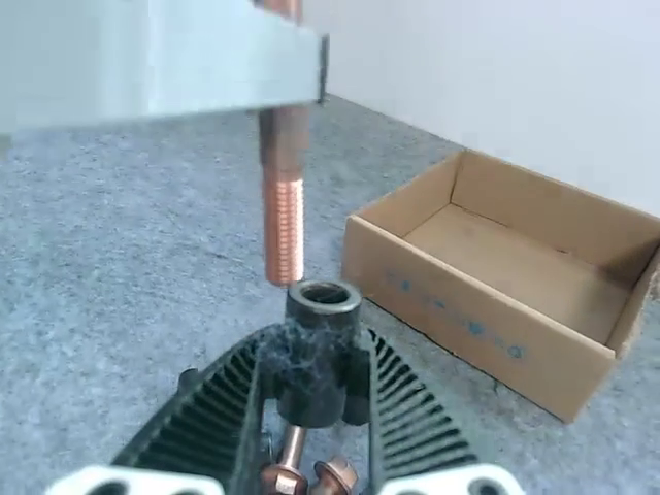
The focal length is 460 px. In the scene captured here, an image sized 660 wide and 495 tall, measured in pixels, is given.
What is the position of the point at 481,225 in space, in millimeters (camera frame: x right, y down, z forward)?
(110, -18, 369)

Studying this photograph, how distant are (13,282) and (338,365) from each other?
0.26 metres

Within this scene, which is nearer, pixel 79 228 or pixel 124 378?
pixel 124 378

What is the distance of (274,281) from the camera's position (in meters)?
0.12

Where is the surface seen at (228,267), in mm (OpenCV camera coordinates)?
(-75, 13, 306)

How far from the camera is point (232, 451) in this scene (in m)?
0.08

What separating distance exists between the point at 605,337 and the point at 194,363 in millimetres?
239

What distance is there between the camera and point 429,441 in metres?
0.08

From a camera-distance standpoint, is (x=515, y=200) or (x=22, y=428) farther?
(x=515, y=200)

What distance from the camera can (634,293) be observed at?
11.57 inches

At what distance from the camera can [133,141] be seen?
442 mm

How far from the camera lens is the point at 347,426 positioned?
8.73 inches

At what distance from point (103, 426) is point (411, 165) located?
1.103 ft

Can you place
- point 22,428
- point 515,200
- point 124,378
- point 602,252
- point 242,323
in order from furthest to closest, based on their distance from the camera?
1. point 515,200
2. point 602,252
3. point 242,323
4. point 124,378
5. point 22,428

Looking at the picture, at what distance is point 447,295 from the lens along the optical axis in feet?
0.80

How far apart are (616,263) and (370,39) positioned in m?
0.35

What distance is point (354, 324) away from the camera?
0.11m

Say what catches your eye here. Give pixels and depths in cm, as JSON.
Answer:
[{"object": "black sleeve", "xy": [322, 345], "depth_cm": 10.7}]
